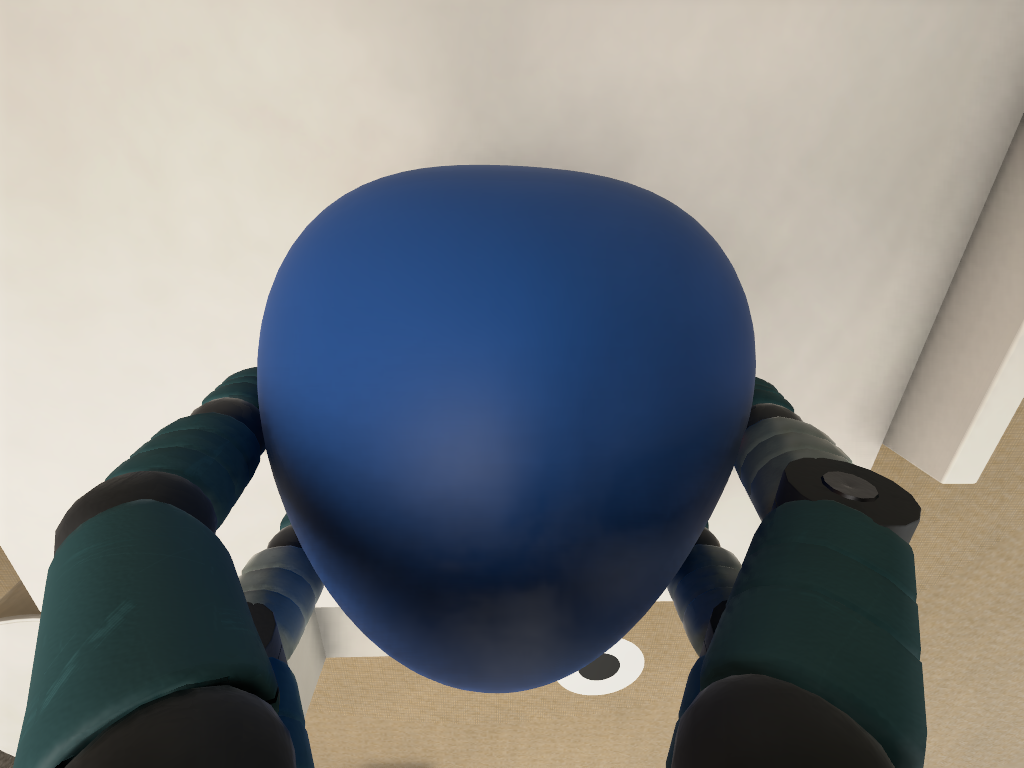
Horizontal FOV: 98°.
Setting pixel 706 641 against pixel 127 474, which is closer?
pixel 127 474

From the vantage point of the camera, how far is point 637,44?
233mm

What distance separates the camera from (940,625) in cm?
124.0

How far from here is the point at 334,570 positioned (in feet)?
0.255

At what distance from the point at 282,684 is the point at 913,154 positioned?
38.1 centimetres

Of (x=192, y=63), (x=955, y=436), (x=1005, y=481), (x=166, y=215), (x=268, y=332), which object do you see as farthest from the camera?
(x=1005, y=481)

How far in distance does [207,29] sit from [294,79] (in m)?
0.044

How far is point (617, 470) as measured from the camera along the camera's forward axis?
0.064 metres

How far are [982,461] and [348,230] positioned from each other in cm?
41.0

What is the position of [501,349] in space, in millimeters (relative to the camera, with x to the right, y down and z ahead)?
(-2, -5, 63)

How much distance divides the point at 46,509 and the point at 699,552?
1.545 feet

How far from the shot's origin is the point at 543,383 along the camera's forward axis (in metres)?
0.062

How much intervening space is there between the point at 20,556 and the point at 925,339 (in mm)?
712

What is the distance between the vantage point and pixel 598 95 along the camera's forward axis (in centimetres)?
24.2

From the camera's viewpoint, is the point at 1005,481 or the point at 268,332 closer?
the point at 268,332

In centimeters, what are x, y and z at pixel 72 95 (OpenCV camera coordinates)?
(-23.2, -15.2, 23.3)

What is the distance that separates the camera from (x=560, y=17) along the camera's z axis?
22.7 cm

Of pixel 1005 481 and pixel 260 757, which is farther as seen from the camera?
pixel 1005 481

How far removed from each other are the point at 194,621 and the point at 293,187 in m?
0.267

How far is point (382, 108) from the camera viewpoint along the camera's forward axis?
24.1cm

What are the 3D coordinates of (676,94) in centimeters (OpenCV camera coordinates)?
(9.1, -15.9, 24.3)

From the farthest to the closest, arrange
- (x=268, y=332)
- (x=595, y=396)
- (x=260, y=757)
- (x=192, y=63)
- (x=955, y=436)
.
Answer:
(x=955, y=436) > (x=192, y=63) > (x=268, y=332) > (x=595, y=396) > (x=260, y=757)

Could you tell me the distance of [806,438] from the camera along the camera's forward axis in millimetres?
83
